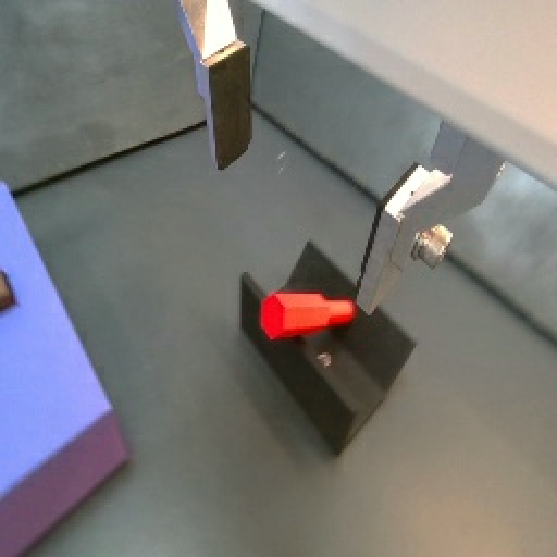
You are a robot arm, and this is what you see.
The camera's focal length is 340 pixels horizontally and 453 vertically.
Is it the spot at pixel (142, 155) or the spot at pixel (342, 35) that's closer to the camera?
the spot at pixel (342, 35)

If I'm looking through this camera, how far away is the spot at pixel (447, 107) (millimeters)?
65mm

Which of the spot at pixel (253, 370) or the spot at pixel (162, 133) is the shorter distance from the camera?
the spot at pixel (253, 370)

From where the camera sits, does the spot at pixel (183, 75) lie nearer than the spot at pixel (336, 525)?
no

